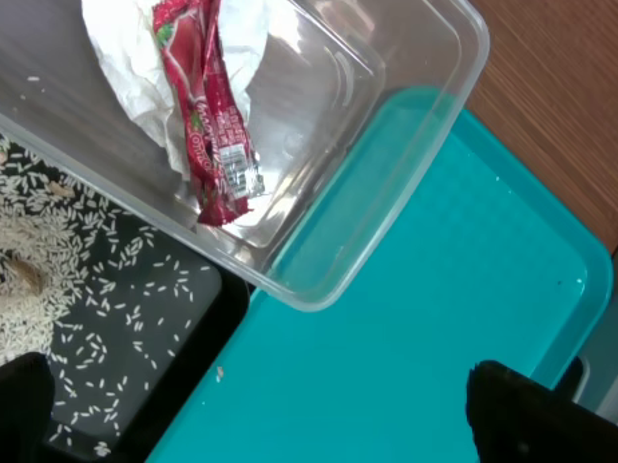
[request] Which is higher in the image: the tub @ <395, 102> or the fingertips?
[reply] the tub @ <395, 102>
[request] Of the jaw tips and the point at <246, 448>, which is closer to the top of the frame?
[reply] the jaw tips
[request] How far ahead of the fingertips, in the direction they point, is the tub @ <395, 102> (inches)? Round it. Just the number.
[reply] 10
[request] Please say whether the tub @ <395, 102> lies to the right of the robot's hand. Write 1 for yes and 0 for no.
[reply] 1
